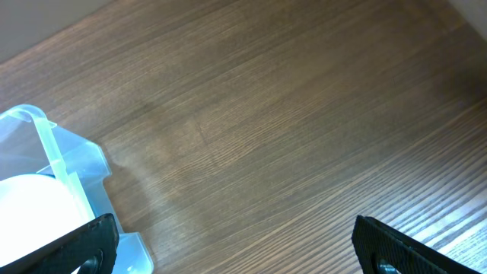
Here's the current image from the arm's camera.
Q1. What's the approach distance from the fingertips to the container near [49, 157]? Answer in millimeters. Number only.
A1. 165

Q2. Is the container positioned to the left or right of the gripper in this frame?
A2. left

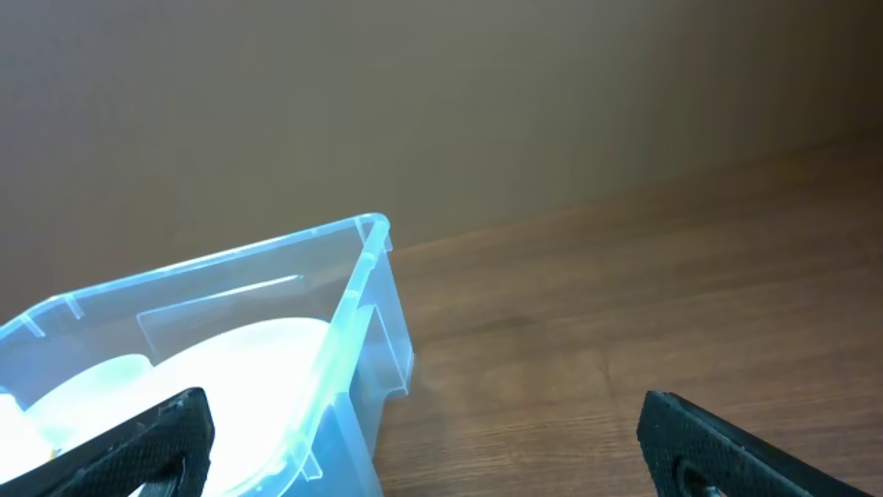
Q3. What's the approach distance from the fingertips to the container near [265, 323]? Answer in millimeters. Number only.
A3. 262

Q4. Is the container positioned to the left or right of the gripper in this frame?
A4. left

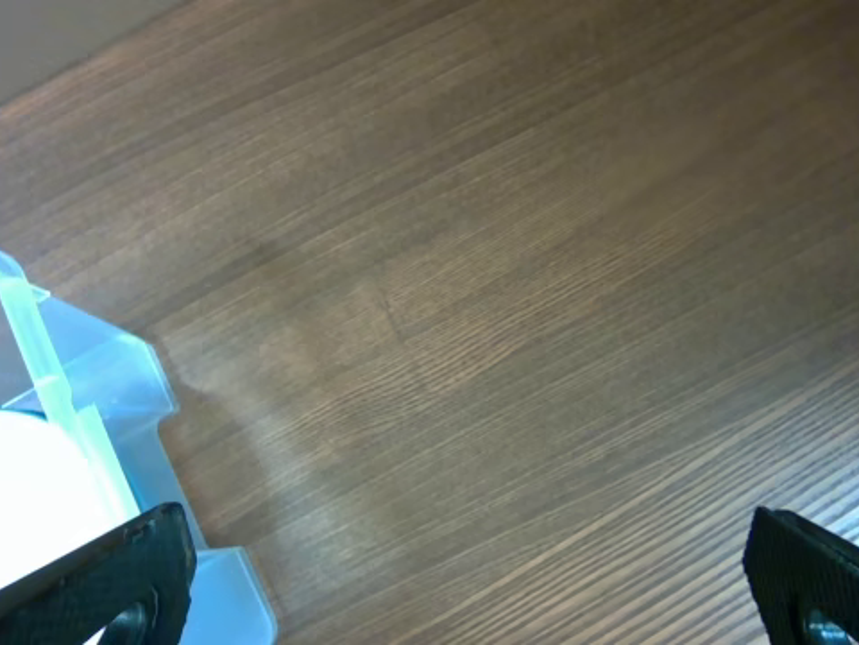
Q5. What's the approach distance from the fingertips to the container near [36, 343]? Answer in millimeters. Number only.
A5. 176

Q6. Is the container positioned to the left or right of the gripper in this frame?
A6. left

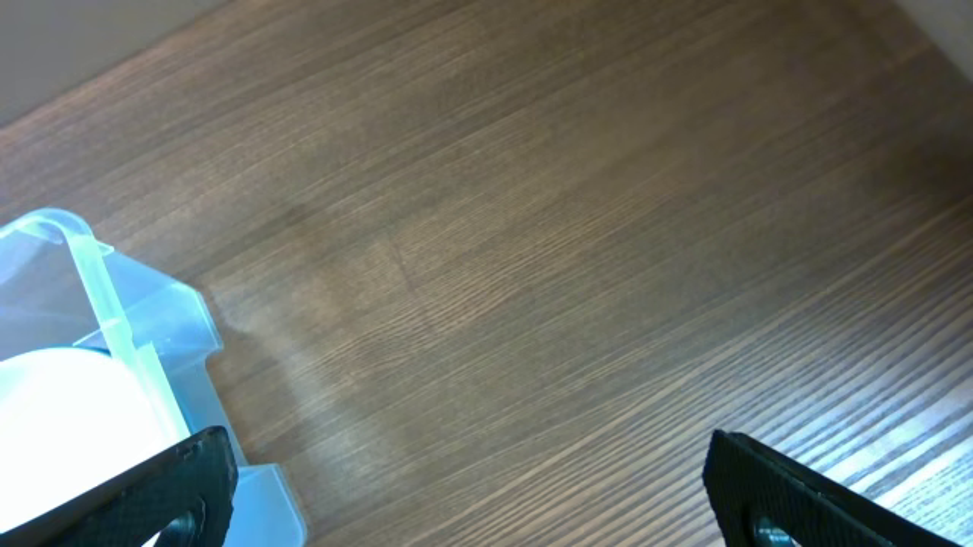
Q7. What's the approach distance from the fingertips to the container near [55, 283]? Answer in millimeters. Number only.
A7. 228

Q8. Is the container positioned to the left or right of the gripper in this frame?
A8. left

